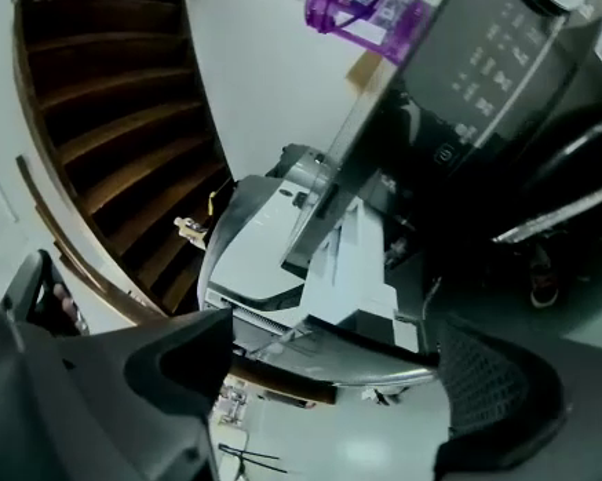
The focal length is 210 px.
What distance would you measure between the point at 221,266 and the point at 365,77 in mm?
1156

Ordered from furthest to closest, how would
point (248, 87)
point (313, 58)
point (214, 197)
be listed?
1. point (248, 87)
2. point (313, 58)
3. point (214, 197)

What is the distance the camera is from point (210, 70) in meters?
1.315

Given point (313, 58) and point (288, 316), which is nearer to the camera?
point (288, 316)

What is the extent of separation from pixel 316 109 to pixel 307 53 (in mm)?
416

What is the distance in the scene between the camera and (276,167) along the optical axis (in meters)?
1.262

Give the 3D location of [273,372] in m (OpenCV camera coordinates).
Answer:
(-0.225, 0.982, 1.456)

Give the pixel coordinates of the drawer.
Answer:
[346, 268]

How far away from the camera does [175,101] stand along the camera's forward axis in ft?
4.242

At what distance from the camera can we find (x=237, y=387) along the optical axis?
5.563 feet

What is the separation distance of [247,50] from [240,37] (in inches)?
4.66

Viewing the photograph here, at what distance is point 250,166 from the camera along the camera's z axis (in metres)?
1.780

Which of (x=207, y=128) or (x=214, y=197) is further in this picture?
(x=207, y=128)

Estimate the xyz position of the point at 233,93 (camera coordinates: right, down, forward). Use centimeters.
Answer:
(-57.3, -113.9, 140.0)

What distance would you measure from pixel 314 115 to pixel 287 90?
0.280 meters

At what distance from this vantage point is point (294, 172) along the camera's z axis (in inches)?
47.15

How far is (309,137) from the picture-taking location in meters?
1.501

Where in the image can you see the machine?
(546, 75)

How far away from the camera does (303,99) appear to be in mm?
1333
